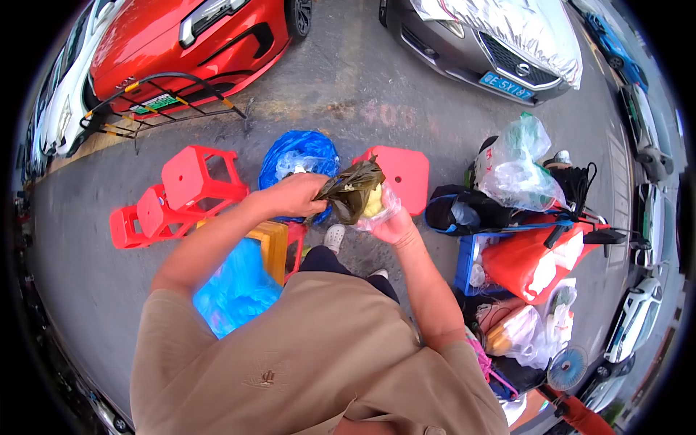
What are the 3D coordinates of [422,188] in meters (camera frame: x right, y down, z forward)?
(0.330, -0.166, 1.004)

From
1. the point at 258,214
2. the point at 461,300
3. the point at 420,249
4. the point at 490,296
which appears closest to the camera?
the point at 258,214

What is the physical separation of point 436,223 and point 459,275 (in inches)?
17.07

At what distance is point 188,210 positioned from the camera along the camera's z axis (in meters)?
1.094

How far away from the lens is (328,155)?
1.305 metres

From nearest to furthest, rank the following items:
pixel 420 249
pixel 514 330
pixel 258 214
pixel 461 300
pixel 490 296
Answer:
1. pixel 258 214
2. pixel 420 249
3. pixel 514 330
4. pixel 490 296
5. pixel 461 300

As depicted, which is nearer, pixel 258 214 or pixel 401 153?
pixel 258 214

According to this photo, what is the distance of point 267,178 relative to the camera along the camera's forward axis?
4.259 ft

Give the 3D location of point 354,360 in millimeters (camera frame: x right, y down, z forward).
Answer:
(3, 184, 261)

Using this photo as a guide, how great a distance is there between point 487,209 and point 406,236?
2.490 ft

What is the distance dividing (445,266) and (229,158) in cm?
171.5

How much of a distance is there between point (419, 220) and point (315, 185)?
1.173 meters

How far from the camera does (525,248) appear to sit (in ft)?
2.549

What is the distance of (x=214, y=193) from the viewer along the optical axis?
3.664 feet

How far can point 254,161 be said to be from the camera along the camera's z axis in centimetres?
141.8

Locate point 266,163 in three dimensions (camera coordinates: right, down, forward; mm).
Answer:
(-521, -367, 1266)

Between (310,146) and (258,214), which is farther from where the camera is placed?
(310,146)

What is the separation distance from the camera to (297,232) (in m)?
1.286

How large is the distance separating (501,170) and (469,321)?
0.726 meters

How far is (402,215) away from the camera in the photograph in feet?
1.468

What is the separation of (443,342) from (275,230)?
0.669 m

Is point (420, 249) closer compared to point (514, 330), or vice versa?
point (420, 249)

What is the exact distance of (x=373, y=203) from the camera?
41.8 centimetres
